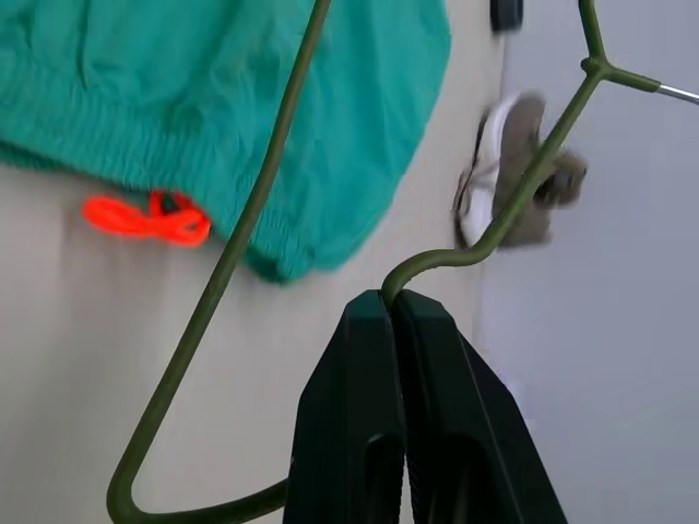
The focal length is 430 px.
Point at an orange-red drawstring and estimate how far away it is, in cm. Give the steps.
Position in the image: (182, 228)
Edges: (85, 204), (210, 226)
Apparent size = sqrt((210 - 85)^2 + (226 - 204)^2) = 127 px
Physical size: about 4.5 cm
Depth = focal length * physical size / apparent size = 430 * 4.5 / 127 = 15.2 cm
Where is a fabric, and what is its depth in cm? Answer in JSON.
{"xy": [154, 95], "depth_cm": 15.5}
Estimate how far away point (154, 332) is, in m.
0.176
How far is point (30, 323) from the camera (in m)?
0.138
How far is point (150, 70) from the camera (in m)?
0.152
